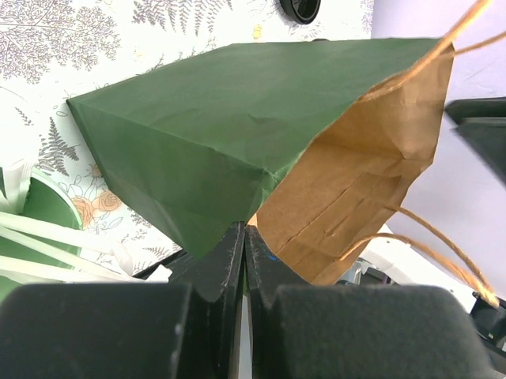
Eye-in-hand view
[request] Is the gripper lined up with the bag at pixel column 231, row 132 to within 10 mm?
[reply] no
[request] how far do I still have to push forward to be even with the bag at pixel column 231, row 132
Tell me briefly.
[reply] 40 mm forward.
